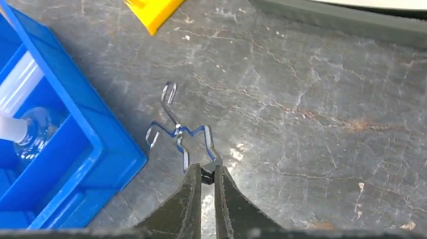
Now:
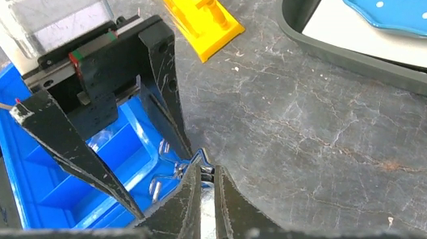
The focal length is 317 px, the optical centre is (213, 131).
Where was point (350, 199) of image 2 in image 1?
[317, 168]
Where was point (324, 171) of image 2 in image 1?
[287, 139]
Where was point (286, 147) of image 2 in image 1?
[245, 118]
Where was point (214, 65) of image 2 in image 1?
[163, 36]
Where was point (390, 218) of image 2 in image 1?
[361, 184]
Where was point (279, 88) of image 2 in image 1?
[234, 53]
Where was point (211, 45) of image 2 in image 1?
[158, 14]
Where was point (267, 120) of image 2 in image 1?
[223, 90]
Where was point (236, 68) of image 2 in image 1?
[187, 37]
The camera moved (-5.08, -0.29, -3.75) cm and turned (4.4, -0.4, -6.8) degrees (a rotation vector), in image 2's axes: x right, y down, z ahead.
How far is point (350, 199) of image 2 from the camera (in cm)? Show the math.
Match in image 1: (317, 168)
Lens distortion: small
With the camera's turn undone = (317, 168) rotated by (-4.4, 0.4, 6.8) degrees = (314, 205)
Shift in x = 314 - 350 = -36 px
Pixels from centre = 314 - 213 = 101 px
Depth = (focal length * move right - pixels from centre * move ahead) / shift = (317 * (-5.08) - 101 * (-3.75)) / (-36) = (-1610.36 - (-378.75)) / (-36) = -1231.61 / (-36) = 34.2 cm
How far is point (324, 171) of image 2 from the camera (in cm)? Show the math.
Match in image 1: (287, 139)
Lens distortion: small
With the camera's turn undone = (287, 139) rotated by (-4.4, 0.4, 6.8) degrees = (287, 172)
Shift in x = 287 - 324 = -37 px
Pixels from centre = 287 - 213 = 74 px
Depth = (focal length * move right - pixels from centre * move ahead) / shift = (317 * (-5.08) - 74 * (-3.75)) / (-37) = (-1610.36 - (-277.5)) / (-37) = -1332.86 / (-37) = 36.0 cm
